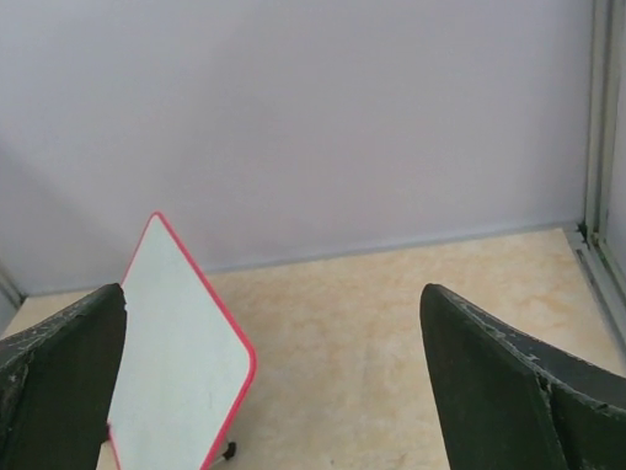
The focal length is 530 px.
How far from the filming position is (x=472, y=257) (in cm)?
91.4

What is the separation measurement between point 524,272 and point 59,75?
82.1 cm

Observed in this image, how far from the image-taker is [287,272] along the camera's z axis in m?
1.01

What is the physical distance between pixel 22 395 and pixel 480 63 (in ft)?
2.65

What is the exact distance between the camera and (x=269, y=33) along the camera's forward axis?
779 mm

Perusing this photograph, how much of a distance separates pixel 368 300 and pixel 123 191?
1.637 feet

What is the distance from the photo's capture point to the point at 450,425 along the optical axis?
0.12m

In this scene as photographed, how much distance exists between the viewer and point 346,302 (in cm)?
91.2

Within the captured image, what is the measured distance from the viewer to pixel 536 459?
0.272ft

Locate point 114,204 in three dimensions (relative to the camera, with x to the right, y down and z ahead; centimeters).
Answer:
(-38.6, -5.9, 101.6)

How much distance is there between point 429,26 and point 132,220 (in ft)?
2.14

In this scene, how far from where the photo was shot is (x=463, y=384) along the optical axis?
11.4 cm

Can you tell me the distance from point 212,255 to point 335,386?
416 mm

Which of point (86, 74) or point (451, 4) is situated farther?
point (86, 74)

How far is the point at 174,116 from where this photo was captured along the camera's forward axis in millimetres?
882

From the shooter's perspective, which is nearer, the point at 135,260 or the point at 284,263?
the point at 135,260

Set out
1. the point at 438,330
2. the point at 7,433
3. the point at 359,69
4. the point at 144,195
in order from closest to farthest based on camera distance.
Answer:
the point at 7,433 → the point at 438,330 → the point at 359,69 → the point at 144,195

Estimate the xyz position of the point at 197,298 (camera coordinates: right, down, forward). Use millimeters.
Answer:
(-148, 80, 673)

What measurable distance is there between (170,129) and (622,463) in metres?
0.91

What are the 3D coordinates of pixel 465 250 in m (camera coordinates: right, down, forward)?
(0.262, 0.026, 0.933)

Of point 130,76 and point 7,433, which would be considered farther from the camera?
point 130,76

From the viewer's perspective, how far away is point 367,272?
37.64 inches

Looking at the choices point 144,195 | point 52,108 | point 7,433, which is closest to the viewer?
point 7,433
